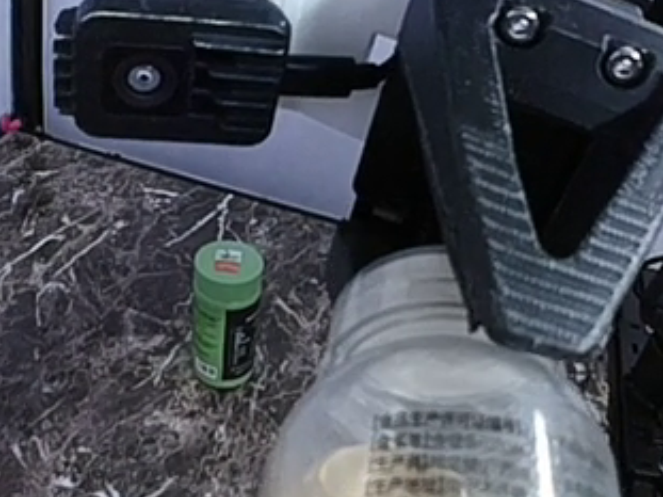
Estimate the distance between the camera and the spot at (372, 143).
17.2 cm
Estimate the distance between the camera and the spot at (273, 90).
16.9 cm
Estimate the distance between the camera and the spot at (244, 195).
78.0 cm
